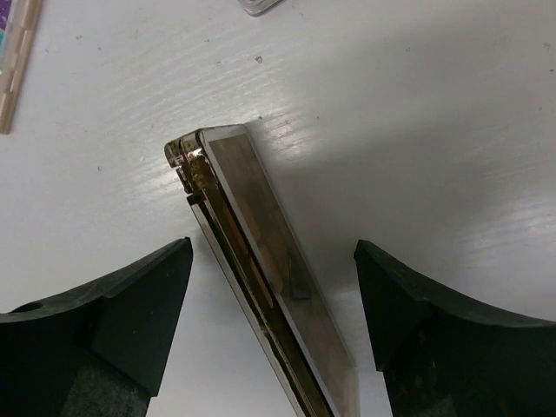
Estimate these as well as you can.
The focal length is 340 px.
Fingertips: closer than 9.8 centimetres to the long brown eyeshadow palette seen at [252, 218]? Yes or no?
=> Yes
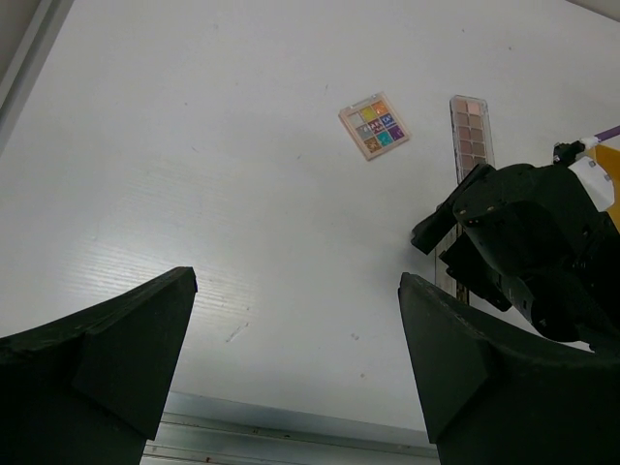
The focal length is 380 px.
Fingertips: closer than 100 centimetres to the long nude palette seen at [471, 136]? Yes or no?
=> Yes
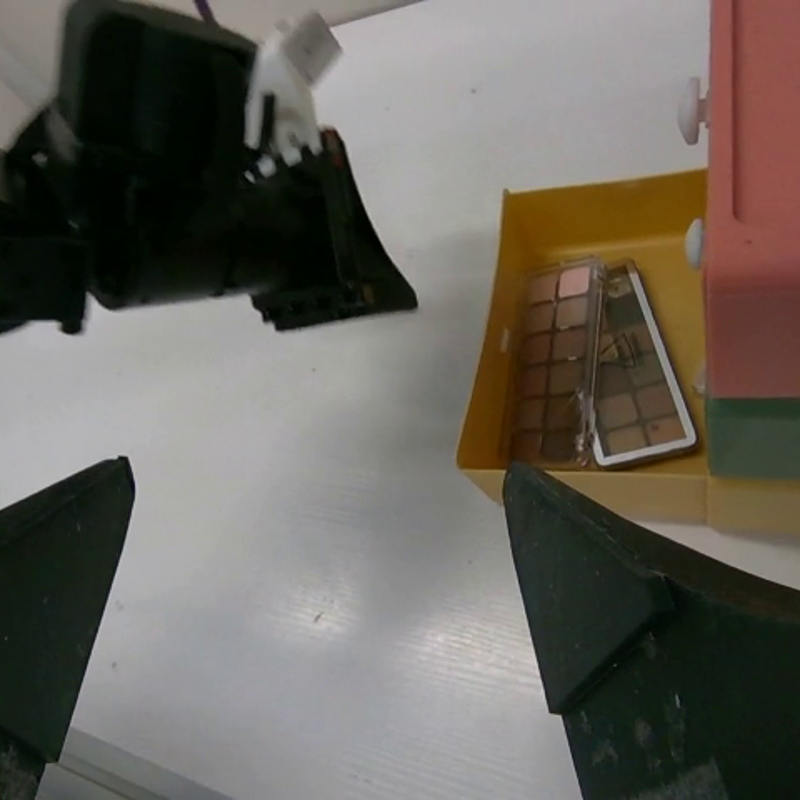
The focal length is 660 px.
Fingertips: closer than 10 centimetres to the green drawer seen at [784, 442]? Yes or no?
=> No
